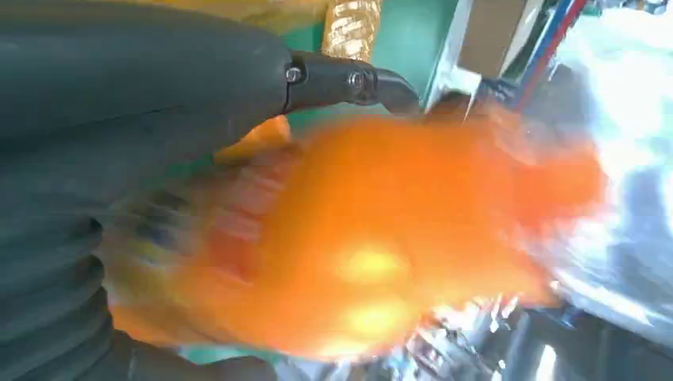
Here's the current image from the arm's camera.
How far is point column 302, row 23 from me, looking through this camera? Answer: about 383 millimetres
